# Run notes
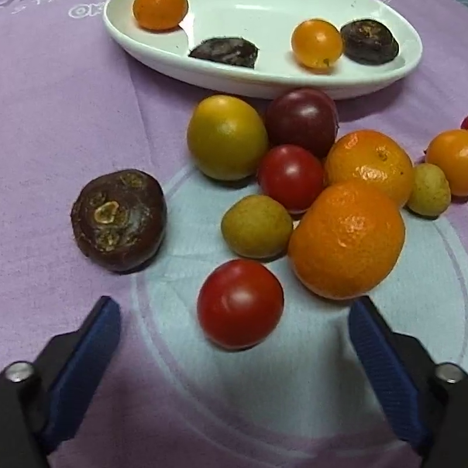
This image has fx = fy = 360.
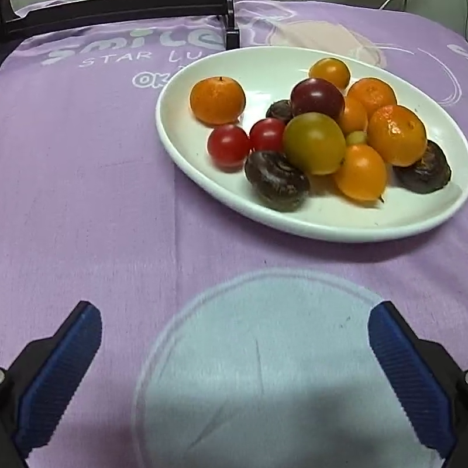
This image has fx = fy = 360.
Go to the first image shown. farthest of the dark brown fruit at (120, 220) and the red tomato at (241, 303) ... dark brown fruit
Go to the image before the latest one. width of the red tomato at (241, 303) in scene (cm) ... 3
